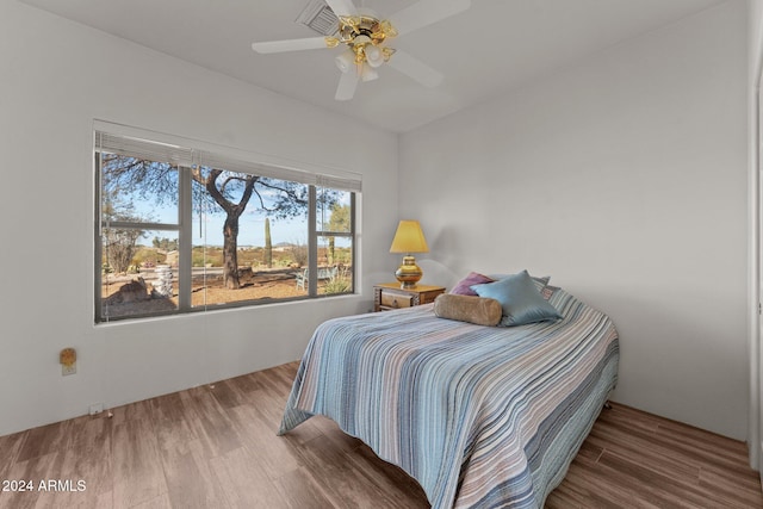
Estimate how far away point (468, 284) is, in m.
2.553
